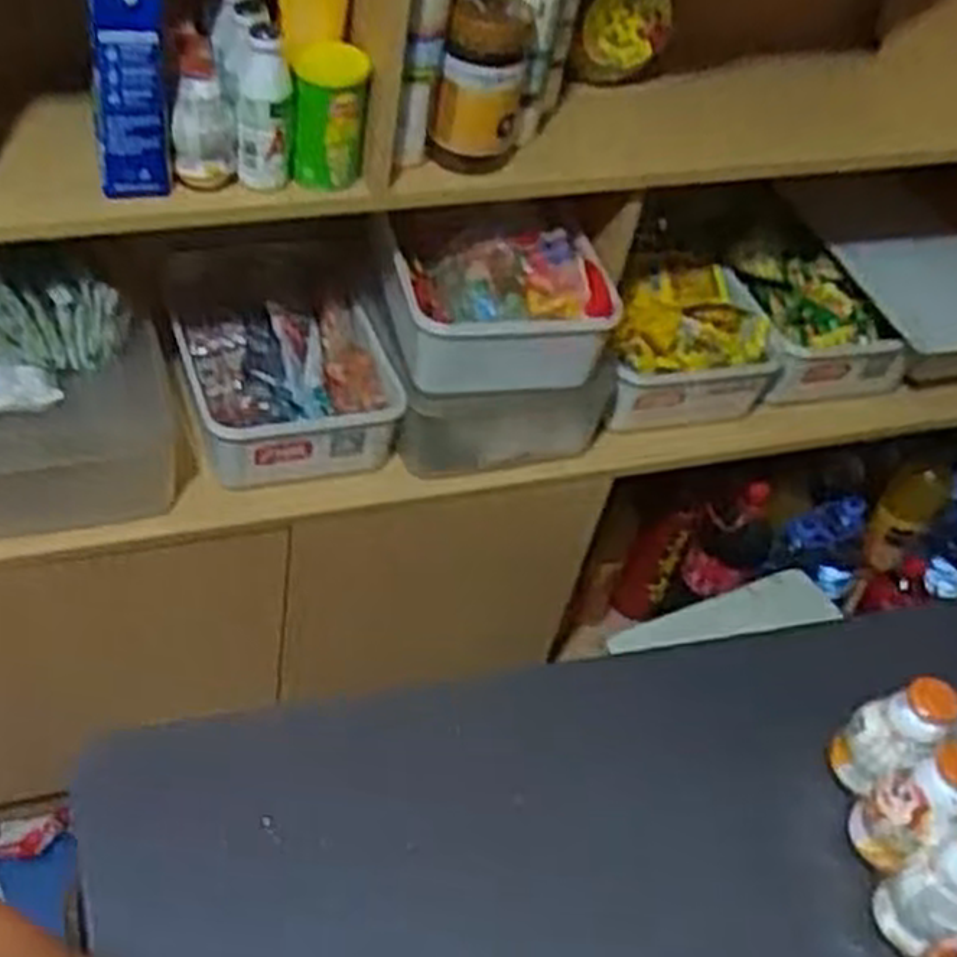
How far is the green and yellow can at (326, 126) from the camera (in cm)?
106.2
